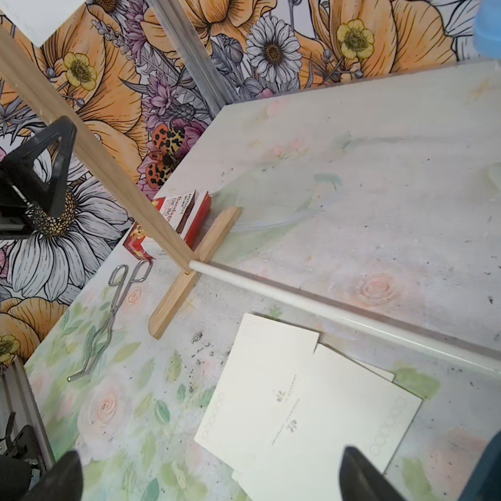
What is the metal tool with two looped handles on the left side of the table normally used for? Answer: Gripping and picking things up
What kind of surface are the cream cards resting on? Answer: A pale tabletop with a faded floral pattern
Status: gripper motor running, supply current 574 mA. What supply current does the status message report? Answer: 574 mA
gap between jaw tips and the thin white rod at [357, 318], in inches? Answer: 9.6 in
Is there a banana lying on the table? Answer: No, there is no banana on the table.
